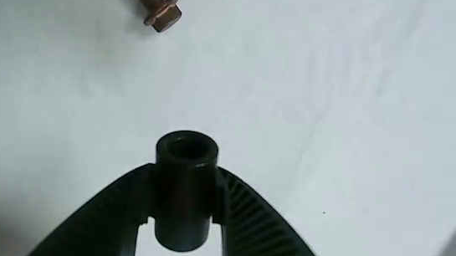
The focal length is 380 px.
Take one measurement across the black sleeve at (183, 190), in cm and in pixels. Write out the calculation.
Actual size ~ 4.3 cm
Edge pixels: (181, 252), (186, 131)
Size in the image = sqrt((186 - 181)**2 + (252 - 131)**2) = 121 px
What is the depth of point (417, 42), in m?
0.207
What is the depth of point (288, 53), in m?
0.202
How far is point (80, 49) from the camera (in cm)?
19.3
